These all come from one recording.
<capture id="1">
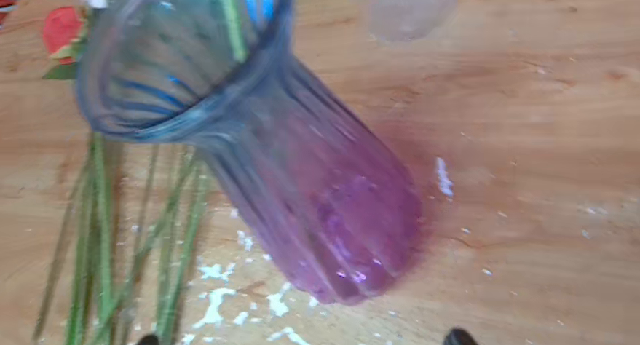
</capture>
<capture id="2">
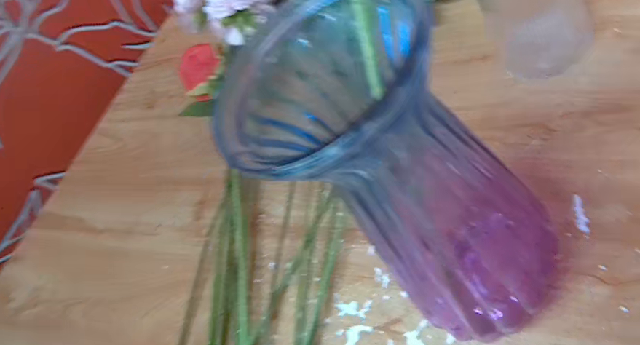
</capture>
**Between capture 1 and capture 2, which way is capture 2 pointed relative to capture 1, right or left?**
left

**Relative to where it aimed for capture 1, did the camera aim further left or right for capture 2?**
left

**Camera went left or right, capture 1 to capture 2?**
left

